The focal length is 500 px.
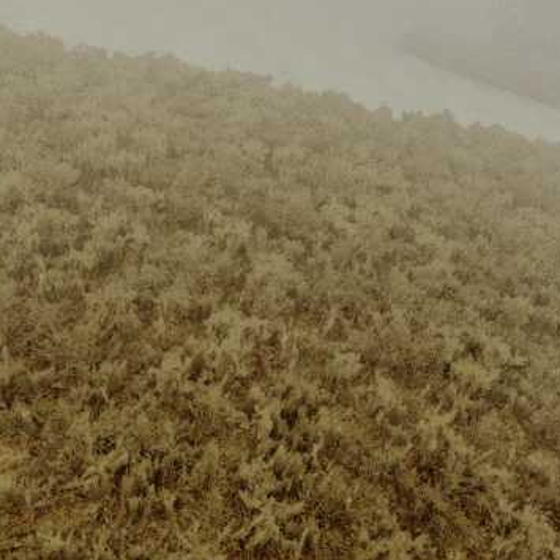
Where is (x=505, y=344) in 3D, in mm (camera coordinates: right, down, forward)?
(2670, 748, 5783)

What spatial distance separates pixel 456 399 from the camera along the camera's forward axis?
5.52m

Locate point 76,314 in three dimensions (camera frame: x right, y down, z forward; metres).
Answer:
(-2.17, 0.33, 5.88)

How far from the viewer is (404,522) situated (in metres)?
4.50

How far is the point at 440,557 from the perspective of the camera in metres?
4.30

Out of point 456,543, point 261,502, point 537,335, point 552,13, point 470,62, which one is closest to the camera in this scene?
point 261,502

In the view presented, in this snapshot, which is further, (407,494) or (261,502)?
(407,494)

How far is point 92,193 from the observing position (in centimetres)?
802

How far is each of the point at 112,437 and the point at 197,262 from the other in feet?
7.89

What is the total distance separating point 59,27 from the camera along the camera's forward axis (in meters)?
17.7

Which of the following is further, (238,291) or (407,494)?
(238,291)

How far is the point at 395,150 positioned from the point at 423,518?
362 inches

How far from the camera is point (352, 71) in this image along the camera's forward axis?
2364 centimetres

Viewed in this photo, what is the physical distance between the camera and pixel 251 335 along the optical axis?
563 centimetres

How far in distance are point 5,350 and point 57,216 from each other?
2021 mm

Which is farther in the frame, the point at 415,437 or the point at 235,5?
the point at 235,5

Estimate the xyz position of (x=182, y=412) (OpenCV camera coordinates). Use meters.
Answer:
(-0.85, 1.17, 4.90)

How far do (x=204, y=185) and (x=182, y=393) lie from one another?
426cm

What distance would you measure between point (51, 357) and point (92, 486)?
5.10 ft

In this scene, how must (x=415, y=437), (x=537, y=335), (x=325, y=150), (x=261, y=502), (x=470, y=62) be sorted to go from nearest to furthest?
(x=261, y=502) → (x=415, y=437) → (x=537, y=335) → (x=325, y=150) → (x=470, y=62)

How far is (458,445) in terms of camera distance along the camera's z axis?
4.70 meters

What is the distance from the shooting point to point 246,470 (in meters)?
4.31
